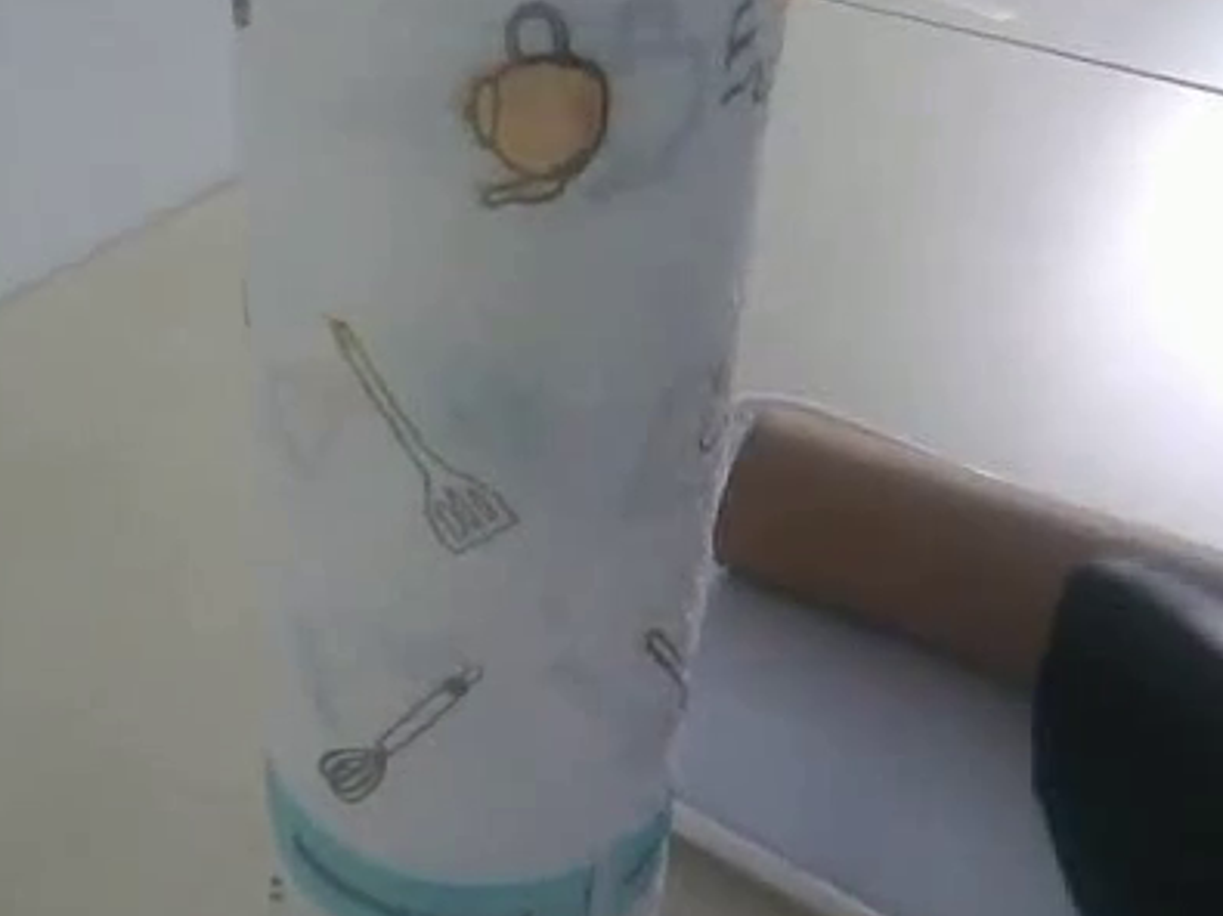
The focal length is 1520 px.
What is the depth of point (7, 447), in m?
0.494
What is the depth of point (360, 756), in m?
0.253
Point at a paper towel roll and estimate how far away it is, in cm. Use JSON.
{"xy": [500, 444], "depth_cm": 21.3}
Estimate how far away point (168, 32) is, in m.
0.593
